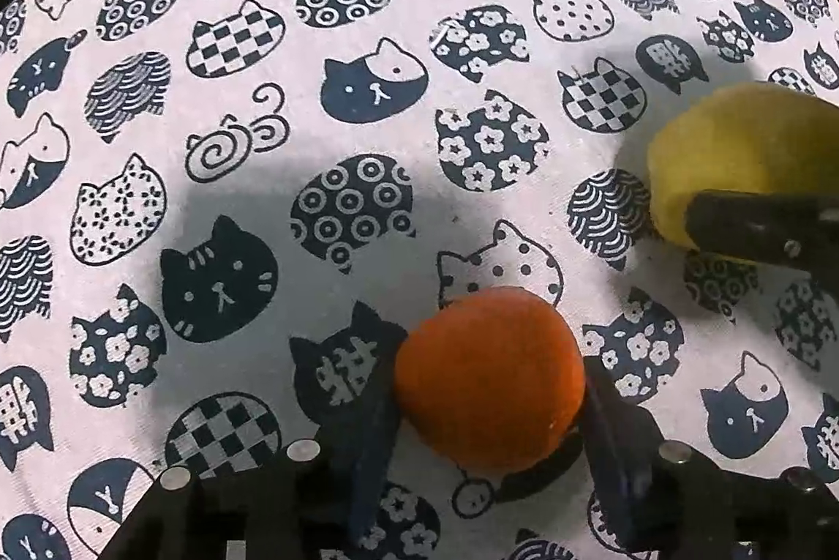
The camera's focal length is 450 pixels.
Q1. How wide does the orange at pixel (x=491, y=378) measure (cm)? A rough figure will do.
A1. about 4 centimeters

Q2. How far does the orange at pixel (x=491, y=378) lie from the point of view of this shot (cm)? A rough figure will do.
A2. about 9 centimeters

